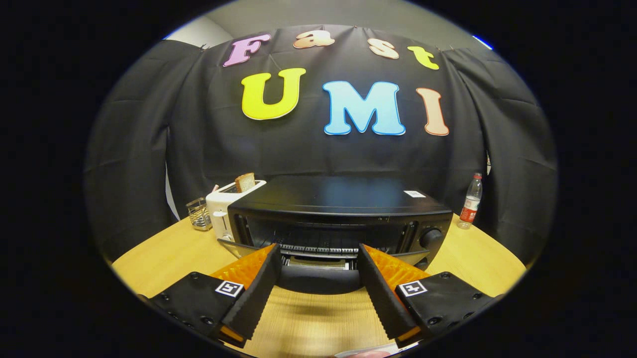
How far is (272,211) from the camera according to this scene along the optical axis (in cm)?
20.2

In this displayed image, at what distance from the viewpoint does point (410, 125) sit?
2.013 feet

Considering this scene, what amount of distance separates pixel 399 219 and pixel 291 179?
25.1 cm

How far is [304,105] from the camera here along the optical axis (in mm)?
621

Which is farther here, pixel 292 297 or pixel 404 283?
pixel 292 297

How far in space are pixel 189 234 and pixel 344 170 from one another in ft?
2.15

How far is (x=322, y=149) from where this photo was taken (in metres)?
0.66

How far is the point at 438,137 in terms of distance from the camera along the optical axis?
61.3cm

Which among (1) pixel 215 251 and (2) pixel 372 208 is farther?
(1) pixel 215 251

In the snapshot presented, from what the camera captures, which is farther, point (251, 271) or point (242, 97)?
point (242, 97)

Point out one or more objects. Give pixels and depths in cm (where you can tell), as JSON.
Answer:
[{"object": "bread", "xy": [245, 182], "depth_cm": 43.9}, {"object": "toaster oven", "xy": [338, 219], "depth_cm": 18.9}, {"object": "table", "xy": [164, 256]}]

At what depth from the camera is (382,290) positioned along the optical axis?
0.07 metres

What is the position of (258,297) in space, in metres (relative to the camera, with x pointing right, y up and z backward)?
(-0.039, -0.077, -0.070)

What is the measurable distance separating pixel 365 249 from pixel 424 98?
860 mm

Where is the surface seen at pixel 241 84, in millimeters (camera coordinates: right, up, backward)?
(-409, 581, -590)

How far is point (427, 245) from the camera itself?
18.0cm

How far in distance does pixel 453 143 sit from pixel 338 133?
23.75 inches

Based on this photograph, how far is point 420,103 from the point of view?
23.11 inches
